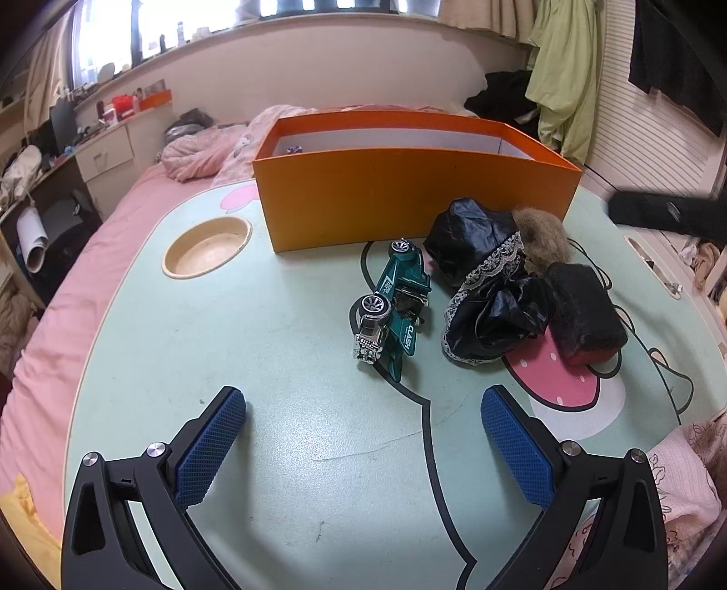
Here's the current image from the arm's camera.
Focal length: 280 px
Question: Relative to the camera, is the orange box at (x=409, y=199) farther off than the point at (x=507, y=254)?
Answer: Yes

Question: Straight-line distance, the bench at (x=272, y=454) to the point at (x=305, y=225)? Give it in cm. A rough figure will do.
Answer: Approximately 13 cm.

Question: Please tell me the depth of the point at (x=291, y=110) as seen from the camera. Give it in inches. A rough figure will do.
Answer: 22 in or so.

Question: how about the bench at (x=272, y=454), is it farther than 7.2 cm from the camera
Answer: Yes

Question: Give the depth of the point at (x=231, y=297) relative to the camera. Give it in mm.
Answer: The point at (x=231, y=297) sits about 150 mm away.

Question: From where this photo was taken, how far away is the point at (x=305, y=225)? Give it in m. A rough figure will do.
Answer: About 0.16 m.

